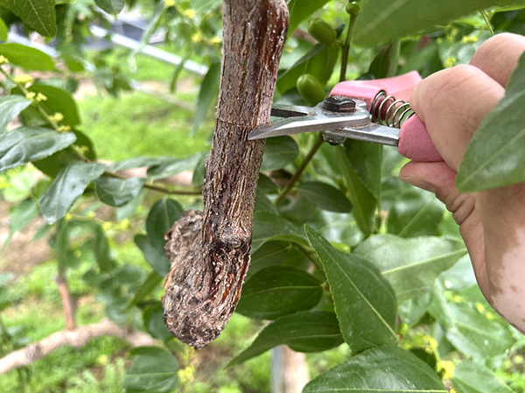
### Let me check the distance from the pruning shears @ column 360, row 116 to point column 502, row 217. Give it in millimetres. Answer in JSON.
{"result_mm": 72}

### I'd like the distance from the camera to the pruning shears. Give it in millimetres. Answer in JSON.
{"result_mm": 250}

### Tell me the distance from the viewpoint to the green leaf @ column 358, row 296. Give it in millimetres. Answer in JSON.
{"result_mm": 271}

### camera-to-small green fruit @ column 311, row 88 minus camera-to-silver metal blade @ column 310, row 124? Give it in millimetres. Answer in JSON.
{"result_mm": 59}

